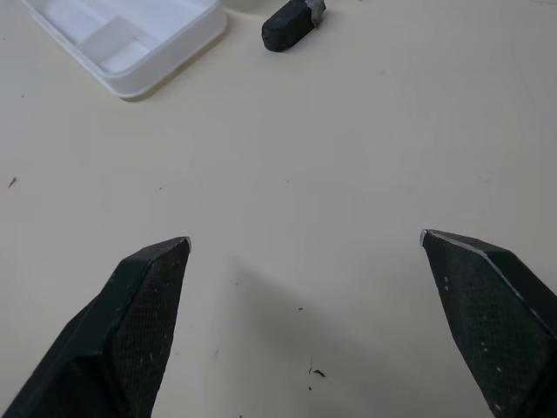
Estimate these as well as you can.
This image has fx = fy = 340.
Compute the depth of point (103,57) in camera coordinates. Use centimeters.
21.2 cm
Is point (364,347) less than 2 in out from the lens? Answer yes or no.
no
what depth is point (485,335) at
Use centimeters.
7.3 cm
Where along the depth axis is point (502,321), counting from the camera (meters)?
0.067 m
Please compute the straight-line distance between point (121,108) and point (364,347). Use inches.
6.9 in
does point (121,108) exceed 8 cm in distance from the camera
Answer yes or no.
yes
